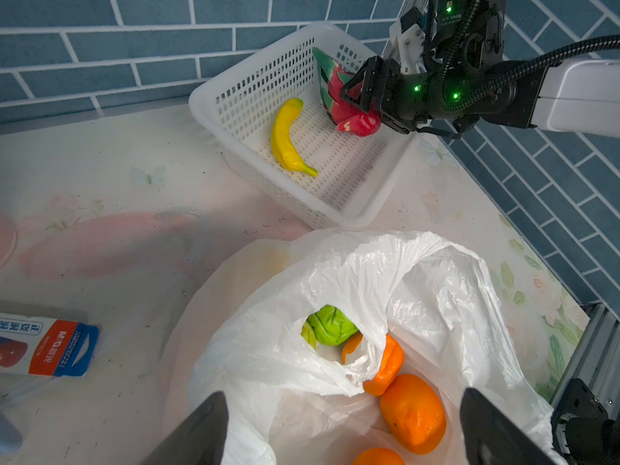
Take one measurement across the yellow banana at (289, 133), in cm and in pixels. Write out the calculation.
True size ≈ 11.4 cm
Edge pixels: (283, 105), (297, 171)
Size in the image = sqrt((297 - 283)^2 + (171 - 105)^2) = 67 px
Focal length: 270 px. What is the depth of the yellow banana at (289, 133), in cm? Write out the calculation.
Depth = focal length * true size / size in the image = 270 * 11.4 / 67 = 45.9 cm
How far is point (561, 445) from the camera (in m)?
0.398
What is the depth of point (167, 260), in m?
0.341
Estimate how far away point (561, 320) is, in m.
0.530
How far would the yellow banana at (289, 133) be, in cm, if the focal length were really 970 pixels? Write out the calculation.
Depth = focal length * true size / size in the image = 970 * 11.4 / 67 = 165.0 cm
